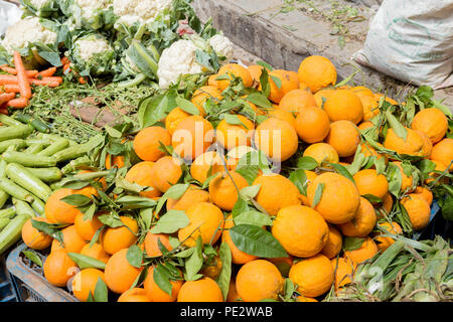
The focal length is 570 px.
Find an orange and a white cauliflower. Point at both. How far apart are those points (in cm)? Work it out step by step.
Orange: at (300, 230), depth ≈ 76.8 cm
White cauliflower: at (177, 62), depth ≈ 143.1 cm
Gap across the image ≈ 40.5 cm
Depth gap = 143.1 - 76.8 = 66.3 cm
Distance = √(gap across the image² + depth gap²) = √(40.5² + 66.3²) = 77.7 cm
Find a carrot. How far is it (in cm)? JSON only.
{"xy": [22, 76], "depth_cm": 151.8}
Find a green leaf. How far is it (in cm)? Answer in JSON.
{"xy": [256, 242], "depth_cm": 77.9}
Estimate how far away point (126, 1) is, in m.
1.574
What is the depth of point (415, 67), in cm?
144.5
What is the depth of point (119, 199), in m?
0.858
